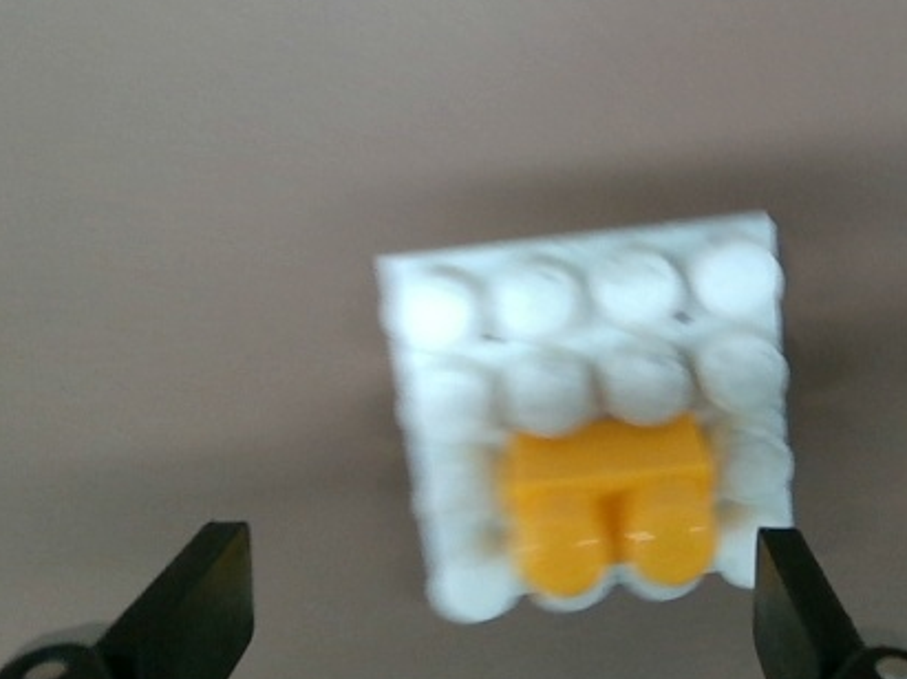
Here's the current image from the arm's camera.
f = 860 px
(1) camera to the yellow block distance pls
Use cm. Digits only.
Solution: 25.4
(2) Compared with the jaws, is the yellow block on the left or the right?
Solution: right
